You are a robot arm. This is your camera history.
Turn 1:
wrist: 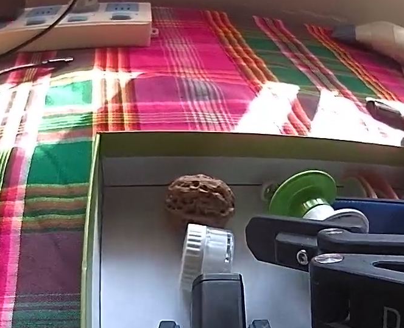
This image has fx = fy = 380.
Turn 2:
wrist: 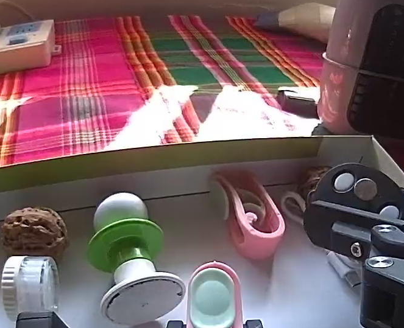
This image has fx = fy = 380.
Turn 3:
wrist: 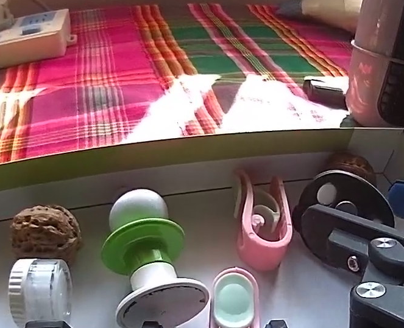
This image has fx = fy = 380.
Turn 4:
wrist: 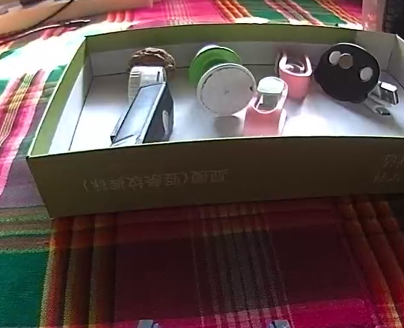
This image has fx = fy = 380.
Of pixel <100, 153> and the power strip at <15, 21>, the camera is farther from the power strip at <15, 21>.
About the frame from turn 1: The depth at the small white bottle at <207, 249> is 0.138 m.
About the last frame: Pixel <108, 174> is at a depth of 0.148 m.
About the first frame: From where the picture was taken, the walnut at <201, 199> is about 0.160 m away.
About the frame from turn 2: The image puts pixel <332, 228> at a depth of 0.132 m.
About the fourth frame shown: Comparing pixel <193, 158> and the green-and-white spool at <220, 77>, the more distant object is the green-and-white spool at <220, 77>.
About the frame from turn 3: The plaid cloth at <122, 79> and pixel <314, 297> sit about 0.213 m from each other.
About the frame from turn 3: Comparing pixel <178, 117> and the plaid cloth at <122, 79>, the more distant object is the plaid cloth at <122, 79>.
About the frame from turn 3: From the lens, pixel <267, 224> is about 0.161 m away.
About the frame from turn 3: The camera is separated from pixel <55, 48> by 0.310 m.
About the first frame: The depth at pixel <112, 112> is 0.247 m.
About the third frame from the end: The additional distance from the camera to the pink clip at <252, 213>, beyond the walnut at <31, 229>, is 0.033 m.
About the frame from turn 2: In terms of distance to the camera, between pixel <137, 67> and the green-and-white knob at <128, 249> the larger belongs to pixel <137, 67>.
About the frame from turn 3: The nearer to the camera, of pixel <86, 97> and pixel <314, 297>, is pixel <314, 297>.
